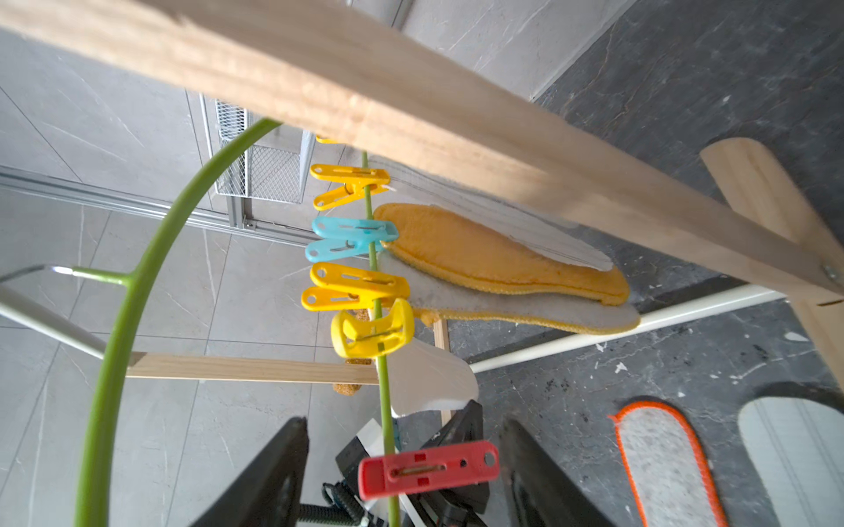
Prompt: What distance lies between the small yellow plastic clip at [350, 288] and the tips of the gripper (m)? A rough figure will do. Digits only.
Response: 0.08

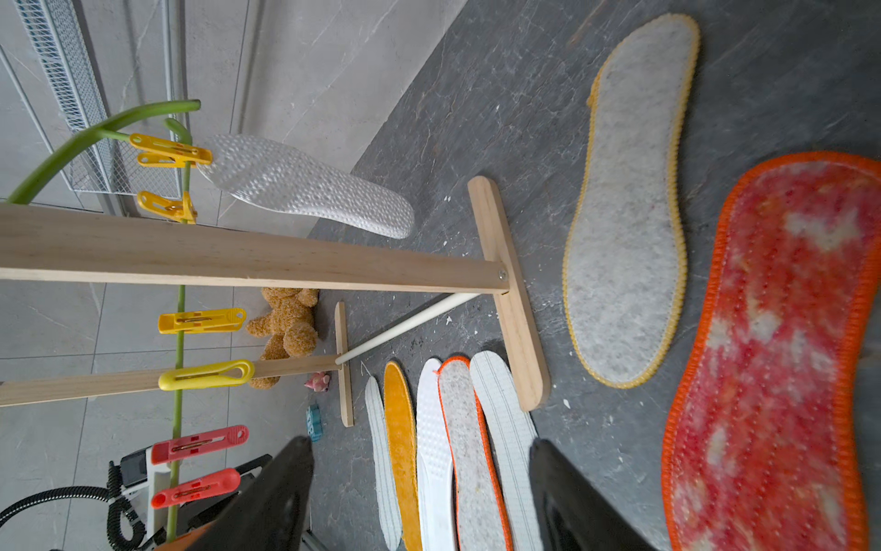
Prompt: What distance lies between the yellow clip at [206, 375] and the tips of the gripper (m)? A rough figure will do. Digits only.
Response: 0.21

